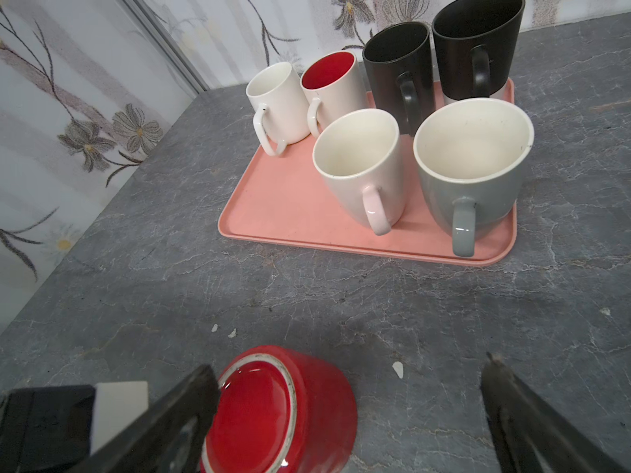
To tow the mug at (473, 142) over to the handle at (370, 194), which way should the robot drag it, left or right?
Left.

If the handle at (370, 194) were nudged slightly leftward in the image, would it get farther sideways from the mug at (473, 142)?
Yes.

